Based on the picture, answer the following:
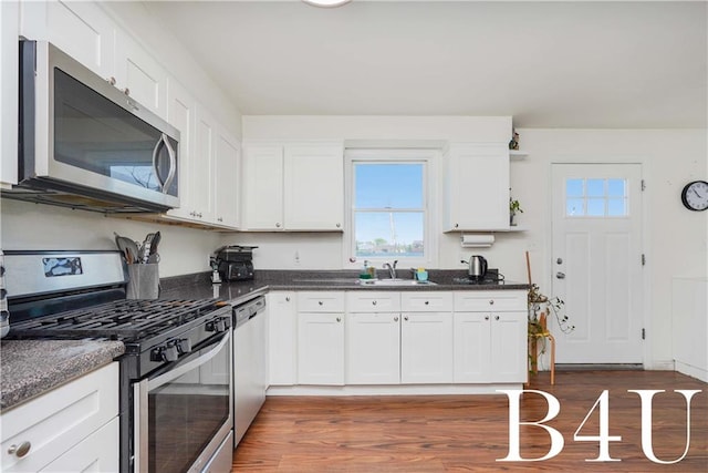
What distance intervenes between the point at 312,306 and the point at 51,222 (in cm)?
180

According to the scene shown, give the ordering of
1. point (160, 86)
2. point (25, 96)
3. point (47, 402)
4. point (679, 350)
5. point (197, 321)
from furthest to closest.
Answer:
point (679, 350) → point (160, 86) → point (197, 321) → point (25, 96) → point (47, 402)

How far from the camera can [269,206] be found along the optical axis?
331 centimetres

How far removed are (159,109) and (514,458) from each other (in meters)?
2.75

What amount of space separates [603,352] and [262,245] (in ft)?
11.8

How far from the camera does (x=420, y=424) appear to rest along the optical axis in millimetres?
2469

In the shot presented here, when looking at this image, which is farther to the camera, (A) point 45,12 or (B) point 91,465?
(A) point 45,12

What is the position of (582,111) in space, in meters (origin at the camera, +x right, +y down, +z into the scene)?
(2.05, -1.12, 3.22)

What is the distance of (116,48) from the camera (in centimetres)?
153

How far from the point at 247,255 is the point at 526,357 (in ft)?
8.37

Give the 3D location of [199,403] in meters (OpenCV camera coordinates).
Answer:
(-0.67, 0.73, 1.56)

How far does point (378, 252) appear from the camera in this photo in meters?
3.68

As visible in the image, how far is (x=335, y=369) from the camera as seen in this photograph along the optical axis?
2.91 m

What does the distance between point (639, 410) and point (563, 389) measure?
521 mm

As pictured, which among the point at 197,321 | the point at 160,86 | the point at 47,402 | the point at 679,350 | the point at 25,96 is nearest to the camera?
the point at 47,402

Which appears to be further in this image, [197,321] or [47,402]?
[197,321]

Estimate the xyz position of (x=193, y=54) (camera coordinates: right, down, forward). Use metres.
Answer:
(-1.03, -1.16, 2.30)

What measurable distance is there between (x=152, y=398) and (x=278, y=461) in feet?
3.87

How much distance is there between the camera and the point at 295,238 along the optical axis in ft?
11.8

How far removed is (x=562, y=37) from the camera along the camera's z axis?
2086 millimetres

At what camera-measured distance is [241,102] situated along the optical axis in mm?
3059

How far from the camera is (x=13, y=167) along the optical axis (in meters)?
1.03

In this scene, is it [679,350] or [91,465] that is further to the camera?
[679,350]
